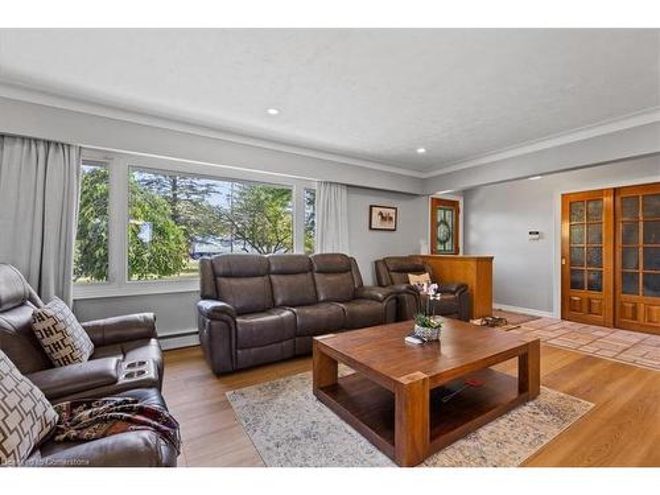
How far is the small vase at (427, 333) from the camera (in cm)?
224.4
